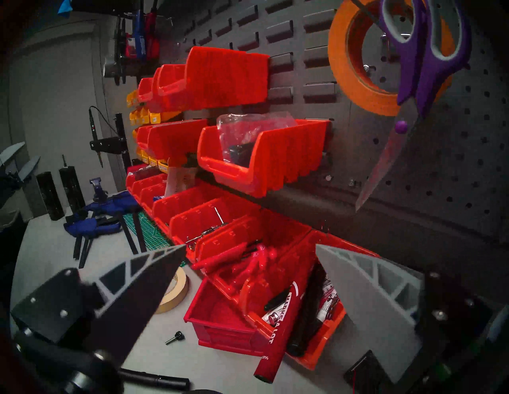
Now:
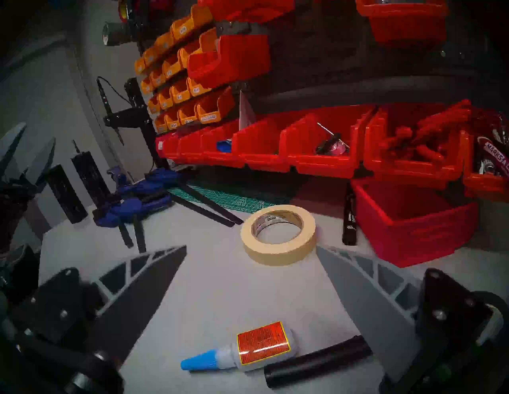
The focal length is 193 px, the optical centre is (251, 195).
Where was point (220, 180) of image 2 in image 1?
hidden
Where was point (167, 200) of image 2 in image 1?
[115, 227]
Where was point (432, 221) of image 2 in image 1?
[220, 329]
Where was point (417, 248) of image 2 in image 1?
[218, 341]
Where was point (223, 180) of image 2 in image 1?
hidden
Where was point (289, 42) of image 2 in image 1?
hidden
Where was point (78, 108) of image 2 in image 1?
[92, 101]
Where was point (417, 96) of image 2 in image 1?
[301, 207]
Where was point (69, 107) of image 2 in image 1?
[84, 98]
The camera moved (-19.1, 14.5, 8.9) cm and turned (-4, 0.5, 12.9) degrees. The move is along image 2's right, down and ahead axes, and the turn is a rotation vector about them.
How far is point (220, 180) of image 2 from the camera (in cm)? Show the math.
Match in image 1: hidden, so can't triangulate
Depth by eye ~ 58.1 cm
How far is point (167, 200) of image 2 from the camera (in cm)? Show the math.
Match in image 1: (115, 227)
Lens distortion: too large to triangulate
Depth by eye ~ 49.6 cm
